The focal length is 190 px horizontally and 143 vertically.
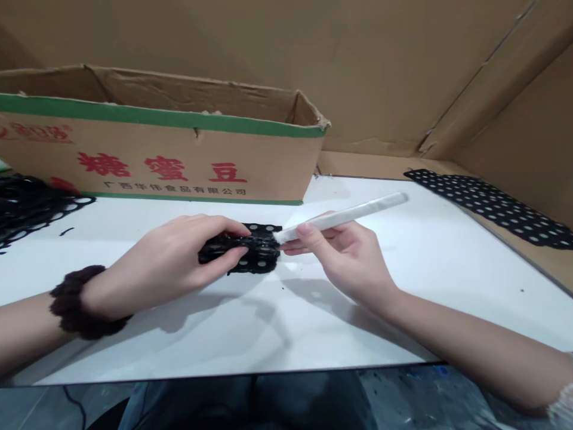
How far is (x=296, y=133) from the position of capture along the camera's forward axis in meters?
0.216

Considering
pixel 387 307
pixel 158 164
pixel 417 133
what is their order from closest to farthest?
pixel 387 307, pixel 158 164, pixel 417 133

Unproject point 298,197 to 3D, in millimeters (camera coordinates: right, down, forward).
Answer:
(20, -39, 327)

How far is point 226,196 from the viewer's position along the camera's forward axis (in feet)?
0.994

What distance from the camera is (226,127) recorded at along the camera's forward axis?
20.7 cm

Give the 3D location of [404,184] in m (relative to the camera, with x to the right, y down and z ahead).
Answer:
(0.272, -0.093, 0.438)

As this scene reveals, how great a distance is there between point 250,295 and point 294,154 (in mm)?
227

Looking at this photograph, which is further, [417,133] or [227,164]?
[417,133]

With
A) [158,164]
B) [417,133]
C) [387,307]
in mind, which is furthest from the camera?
[417,133]

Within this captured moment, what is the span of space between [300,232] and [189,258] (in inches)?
3.41

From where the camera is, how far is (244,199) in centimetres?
31.4

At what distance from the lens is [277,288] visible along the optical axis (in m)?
0.205

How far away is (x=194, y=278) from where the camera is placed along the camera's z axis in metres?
0.140

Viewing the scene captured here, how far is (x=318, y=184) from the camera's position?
0.413 meters

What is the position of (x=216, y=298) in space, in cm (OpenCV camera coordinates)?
(-7.3, 11.4, 19.0)

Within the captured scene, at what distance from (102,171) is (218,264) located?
0.845 feet

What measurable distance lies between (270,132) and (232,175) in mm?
90

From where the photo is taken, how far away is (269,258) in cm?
23.4

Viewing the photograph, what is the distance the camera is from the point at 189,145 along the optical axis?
0.737 feet

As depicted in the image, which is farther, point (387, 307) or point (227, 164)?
point (227, 164)

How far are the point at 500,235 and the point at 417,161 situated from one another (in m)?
0.352

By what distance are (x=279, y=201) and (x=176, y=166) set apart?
16.4cm
